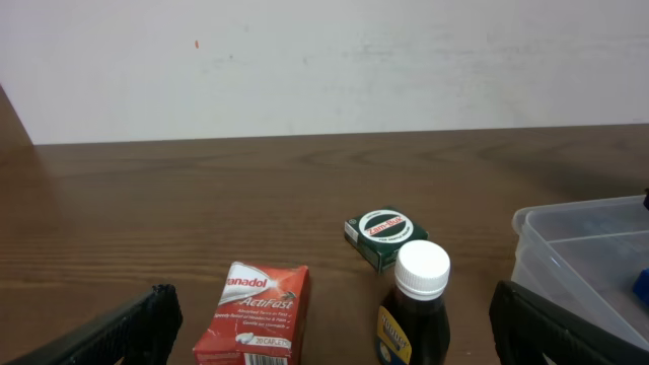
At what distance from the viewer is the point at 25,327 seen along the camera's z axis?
0.29m

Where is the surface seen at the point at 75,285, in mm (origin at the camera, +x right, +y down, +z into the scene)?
(-252, 102, 326)

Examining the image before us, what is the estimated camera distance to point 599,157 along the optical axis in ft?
1.67

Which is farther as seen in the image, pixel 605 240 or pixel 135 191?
pixel 135 191

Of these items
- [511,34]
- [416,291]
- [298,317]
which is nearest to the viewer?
[416,291]

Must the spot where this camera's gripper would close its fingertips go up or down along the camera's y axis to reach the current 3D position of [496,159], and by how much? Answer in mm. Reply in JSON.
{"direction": "up", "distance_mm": 71}

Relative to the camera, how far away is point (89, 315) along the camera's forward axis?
0.29 metres

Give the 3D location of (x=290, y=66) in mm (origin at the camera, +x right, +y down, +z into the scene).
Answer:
(-63, -202, 569)

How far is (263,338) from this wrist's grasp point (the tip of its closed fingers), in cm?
16.0

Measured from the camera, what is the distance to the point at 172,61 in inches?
22.50

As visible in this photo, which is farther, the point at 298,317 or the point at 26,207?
the point at 26,207

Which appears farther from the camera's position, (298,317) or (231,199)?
(231,199)

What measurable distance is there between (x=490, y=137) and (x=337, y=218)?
0.36 meters

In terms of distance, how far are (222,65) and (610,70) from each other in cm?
66.5

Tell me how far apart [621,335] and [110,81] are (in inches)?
29.06

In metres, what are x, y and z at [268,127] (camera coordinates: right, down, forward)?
(-0.112, -0.106, 0.626)

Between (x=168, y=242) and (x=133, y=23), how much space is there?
39.8 cm

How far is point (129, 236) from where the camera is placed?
0.39 m

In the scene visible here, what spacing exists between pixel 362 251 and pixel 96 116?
59.2cm

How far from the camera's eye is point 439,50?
0.55 m

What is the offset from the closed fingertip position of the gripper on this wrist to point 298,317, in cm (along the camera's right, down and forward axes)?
(-2.1, 7.0, 15.8)

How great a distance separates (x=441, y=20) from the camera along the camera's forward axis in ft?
1.72

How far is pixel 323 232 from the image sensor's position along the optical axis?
15.15 inches

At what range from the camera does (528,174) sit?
0.47m

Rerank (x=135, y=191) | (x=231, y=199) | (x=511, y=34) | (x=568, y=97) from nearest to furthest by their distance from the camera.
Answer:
(x=231, y=199) < (x=135, y=191) < (x=511, y=34) < (x=568, y=97)

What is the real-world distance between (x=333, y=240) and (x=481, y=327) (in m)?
0.17

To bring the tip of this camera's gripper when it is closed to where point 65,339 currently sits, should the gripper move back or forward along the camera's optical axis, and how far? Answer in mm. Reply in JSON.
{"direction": "back", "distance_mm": 33}
